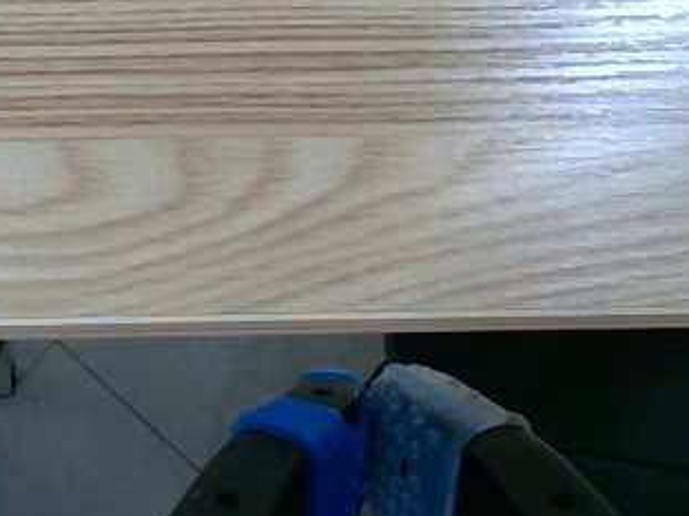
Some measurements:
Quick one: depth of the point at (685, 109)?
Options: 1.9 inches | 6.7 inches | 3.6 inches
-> 6.7 inches
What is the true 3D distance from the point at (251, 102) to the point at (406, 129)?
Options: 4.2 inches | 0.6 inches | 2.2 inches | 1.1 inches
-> 1.1 inches
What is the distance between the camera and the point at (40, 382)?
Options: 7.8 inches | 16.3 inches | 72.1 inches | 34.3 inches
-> 34.3 inches
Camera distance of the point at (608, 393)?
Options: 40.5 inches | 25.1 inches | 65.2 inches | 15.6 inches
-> 15.6 inches
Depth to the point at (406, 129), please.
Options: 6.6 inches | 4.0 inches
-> 6.6 inches
